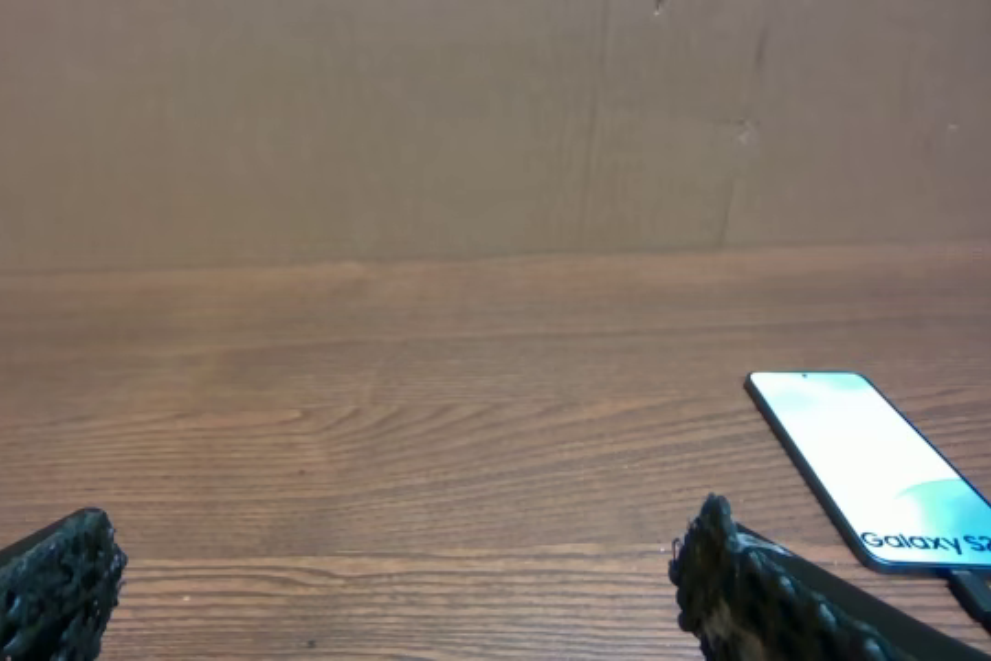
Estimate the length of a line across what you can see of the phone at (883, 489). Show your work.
Actual span: about 15.1 cm
Opposite edges: (769, 373), (961, 568)
Span in pixels = sqrt((961 - 769)^2 + (568 - 373)^2) = 274 px
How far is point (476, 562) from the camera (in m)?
0.29
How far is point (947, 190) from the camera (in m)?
0.59
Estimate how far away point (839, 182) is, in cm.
58.7
